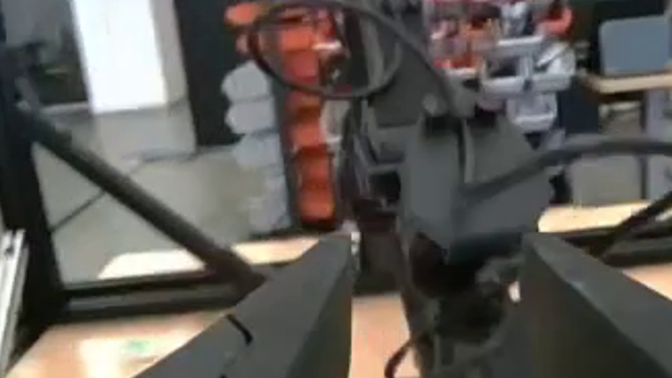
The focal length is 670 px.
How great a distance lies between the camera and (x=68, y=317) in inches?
28.66

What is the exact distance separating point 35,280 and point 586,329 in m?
0.720

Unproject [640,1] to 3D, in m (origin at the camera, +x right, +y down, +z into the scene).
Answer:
(0.985, -0.607, 2.052)

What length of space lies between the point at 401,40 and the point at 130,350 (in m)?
0.439

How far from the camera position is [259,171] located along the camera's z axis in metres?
3.075

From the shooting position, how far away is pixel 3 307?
66.3 centimetres

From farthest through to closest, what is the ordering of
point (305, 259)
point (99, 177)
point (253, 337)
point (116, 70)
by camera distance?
1. point (116, 70)
2. point (99, 177)
3. point (305, 259)
4. point (253, 337)

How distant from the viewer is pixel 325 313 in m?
0.078

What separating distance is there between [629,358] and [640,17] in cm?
228.3

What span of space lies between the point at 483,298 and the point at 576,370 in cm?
22.9

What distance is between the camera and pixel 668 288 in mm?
623

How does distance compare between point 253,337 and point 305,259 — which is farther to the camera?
point 305,259

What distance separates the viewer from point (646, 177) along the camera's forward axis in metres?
2.451

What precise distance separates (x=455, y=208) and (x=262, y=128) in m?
2.559

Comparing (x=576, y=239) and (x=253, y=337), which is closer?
(x=253, y=337)

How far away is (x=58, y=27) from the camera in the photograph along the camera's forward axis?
492.0cm

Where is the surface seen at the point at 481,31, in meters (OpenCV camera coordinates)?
(0.499, -0.536, 2.205)

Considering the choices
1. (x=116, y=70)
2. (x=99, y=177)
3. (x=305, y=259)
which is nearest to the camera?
(x=305, y=259)

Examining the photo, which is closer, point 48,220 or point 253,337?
point 253,337

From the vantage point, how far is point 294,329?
72mm

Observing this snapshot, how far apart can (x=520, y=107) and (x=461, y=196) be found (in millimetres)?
2037

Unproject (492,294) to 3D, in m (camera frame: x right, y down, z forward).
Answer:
(0.073, 0.049, 0.307)

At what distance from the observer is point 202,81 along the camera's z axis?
4508 mm
